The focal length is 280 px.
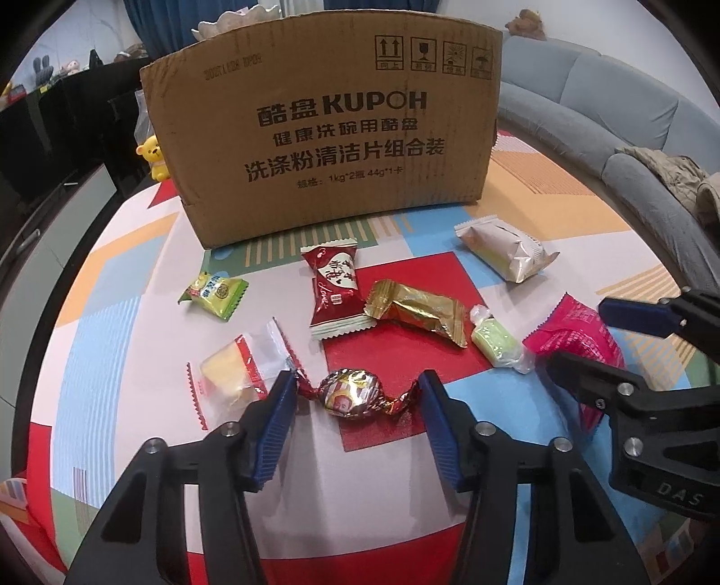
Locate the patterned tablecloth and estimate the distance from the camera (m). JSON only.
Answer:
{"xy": [134, 270], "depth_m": 0.198}

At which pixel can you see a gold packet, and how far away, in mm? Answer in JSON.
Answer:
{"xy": [418, 311], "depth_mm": 134}

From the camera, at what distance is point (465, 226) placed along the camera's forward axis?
0.546ft

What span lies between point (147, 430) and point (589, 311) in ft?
0.810

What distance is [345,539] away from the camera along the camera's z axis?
84mm

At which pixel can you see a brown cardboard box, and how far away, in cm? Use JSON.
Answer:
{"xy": [328, 135], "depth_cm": 14.4}

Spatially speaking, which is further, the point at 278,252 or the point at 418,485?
the point at 278,252

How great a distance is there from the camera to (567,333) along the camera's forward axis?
0.103m

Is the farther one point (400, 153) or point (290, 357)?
point (400, 153)

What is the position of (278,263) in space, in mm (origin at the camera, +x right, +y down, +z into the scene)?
(-53, -28, 181)

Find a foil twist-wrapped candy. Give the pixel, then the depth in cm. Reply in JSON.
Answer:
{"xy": [353, 394], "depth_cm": 10.6}

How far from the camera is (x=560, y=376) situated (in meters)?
0.101

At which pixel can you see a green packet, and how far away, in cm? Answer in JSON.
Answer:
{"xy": [215, 293], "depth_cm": 15.5}

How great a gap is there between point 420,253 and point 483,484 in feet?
0.494

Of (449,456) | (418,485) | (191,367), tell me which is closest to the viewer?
(449,456)

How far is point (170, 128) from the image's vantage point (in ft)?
0.360

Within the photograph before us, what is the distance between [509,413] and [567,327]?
5.1cm

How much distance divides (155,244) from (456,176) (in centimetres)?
28.1

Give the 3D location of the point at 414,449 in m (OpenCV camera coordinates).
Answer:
(0.025, 0.062, 0.107)

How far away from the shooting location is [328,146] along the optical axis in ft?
0.493

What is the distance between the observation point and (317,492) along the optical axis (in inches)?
3.83

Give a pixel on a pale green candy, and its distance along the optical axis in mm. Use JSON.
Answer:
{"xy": [495, 344], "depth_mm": 123}

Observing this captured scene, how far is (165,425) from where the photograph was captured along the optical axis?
115 mm
